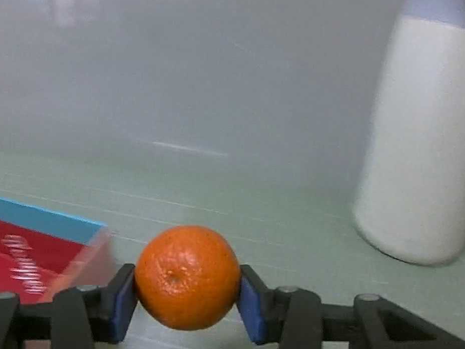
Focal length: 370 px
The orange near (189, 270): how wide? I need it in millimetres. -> I'd estimate 35 millimetres.
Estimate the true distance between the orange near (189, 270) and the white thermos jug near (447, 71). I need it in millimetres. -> Looks like 242 millimetres.
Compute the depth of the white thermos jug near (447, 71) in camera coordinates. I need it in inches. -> I'd estimate 8.5 inches.
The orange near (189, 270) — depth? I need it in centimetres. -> Roughly 11.7 centimetres.
